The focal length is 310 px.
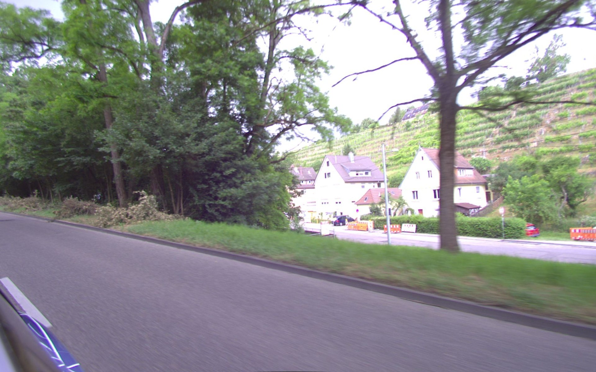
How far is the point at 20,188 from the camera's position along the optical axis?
3650cm

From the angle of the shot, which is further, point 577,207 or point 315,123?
point 577,207

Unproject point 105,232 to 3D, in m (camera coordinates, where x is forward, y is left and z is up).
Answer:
(10.97, 6.66, -1.64)

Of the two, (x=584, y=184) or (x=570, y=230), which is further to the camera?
(x=584, y=184)

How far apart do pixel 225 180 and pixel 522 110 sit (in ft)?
37.1

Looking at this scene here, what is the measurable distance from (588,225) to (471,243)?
11.5 metres

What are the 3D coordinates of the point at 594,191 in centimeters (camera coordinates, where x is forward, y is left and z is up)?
(3226, -3138, -70)

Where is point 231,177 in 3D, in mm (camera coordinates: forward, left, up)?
(14638, 2944, 361)

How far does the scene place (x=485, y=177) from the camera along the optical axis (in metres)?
45.9

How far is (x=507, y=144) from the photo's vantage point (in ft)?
186

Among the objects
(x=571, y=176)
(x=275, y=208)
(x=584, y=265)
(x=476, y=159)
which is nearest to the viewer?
(x=584, y=265)

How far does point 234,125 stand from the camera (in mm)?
14374

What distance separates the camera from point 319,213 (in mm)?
65889

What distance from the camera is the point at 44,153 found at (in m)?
18.8

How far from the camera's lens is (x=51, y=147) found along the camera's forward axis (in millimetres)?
19230

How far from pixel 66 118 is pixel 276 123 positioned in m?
15.0

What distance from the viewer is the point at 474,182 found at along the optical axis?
142 ft

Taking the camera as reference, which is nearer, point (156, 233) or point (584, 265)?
point (156, 233)

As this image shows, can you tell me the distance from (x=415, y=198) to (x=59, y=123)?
44.8 m

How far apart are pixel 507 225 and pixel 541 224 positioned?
687 centimetres

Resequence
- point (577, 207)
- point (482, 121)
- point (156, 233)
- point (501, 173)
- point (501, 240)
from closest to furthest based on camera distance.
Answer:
point (156, 233)
point (501, 240)
point (577, 207)
point (501, 173)
point (482, 121)

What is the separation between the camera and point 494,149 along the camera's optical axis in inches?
2314

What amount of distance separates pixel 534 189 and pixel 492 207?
11.2 meters
